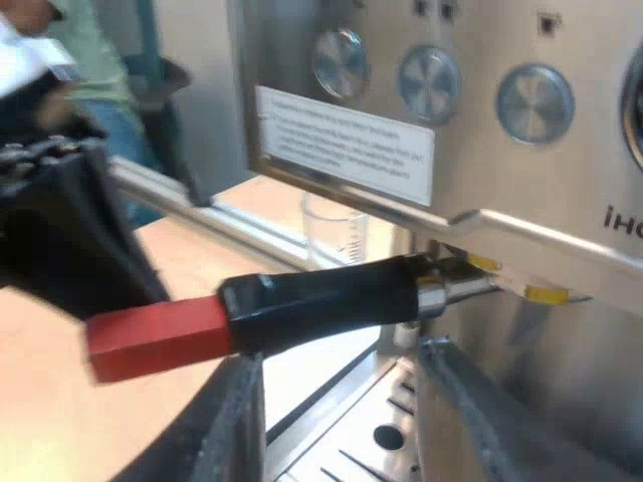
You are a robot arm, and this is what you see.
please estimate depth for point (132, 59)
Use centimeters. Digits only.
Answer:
136.8
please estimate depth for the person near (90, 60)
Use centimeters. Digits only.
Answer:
121.7
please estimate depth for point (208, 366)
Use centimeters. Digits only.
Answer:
47.2
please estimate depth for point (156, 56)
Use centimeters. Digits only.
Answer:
135.9
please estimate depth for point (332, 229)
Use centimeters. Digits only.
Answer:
44.0
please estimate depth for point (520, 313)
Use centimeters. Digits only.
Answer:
31.8
